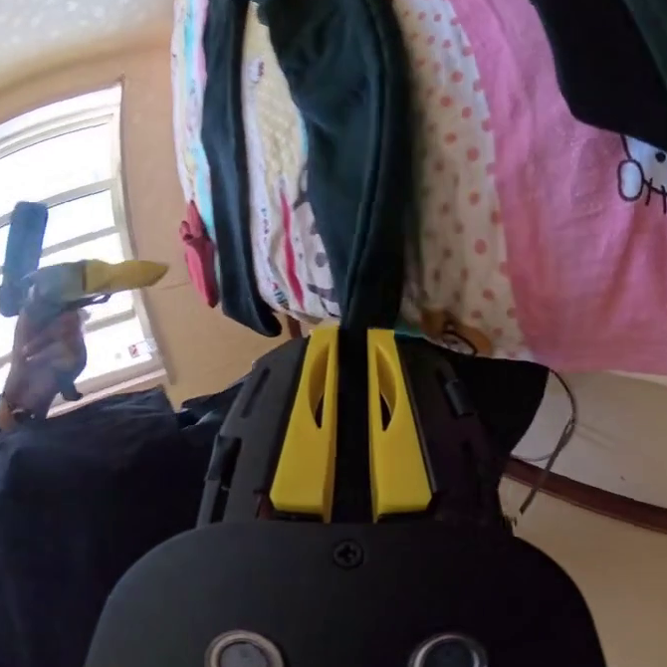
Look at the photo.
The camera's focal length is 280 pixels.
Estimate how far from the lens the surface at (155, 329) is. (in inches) 64.4 inches
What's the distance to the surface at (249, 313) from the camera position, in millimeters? 817 millimeters
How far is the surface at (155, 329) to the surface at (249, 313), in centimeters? 124.2 centimeters
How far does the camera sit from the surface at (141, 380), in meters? 1.672 meters
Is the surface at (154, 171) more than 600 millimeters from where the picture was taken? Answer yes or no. yes
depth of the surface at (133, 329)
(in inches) 65.6 inches
